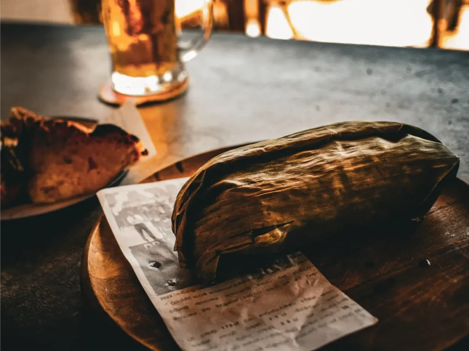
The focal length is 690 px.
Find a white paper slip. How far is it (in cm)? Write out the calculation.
Position in the image: (232, 302)
Edges: (97, 195), (334, 339)
Size in the image = √((334 − 97)² + (339 − 195)²) = 277 px
Physical size ≈ 16.0 cm
Depth = focal length × physical size / size in the image = 690 × 16.0 / 277 = 39.9 cm
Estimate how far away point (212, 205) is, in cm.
41.1
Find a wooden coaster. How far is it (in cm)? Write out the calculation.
Position in the image: (139, 100)
Edges: (98, 97), (186, 89)
Size in the image = √((186 − 98)² + (97 − 89)²) = 88 px
Physical size ≈ 9.3 cm
Depth = focal length × physical size / size in the image = 690 × 9.3 / 88 = 72.9 cm
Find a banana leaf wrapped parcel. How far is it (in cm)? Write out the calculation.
Position in the image: (308, 190)
Edges: (174, 225), (453, 154)
Size in the image = √((453 − 174)² + (225 − 154)²) = 288 px
Physical size ≈ 17.7 cm
Depth = focal length × physical size / size in the image = 690 × 17.7 / 288 = 42.4 cm
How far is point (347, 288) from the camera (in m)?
0.40
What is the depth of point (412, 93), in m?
0.68
